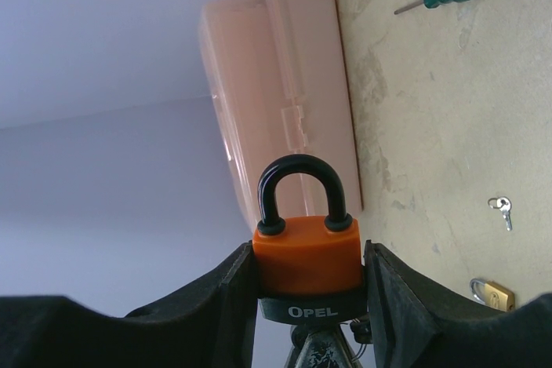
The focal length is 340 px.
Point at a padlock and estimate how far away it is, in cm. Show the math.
Position in the image: (306, 246)
Endpoints: (252, 244), (358, 234)
Size in pixels = √((358 - 252)² + (244 - 234)²) = 106 px
Real size ≈ 4.0 cm
Distance from the camera = focal length × real size / size in pixels = 340 × 4.0 / 106 = 12.8 cm
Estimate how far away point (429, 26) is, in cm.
37.6
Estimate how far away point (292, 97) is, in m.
0.538
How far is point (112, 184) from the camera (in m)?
0.757
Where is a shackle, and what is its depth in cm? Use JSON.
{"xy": [297, 163], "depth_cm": 12.0}
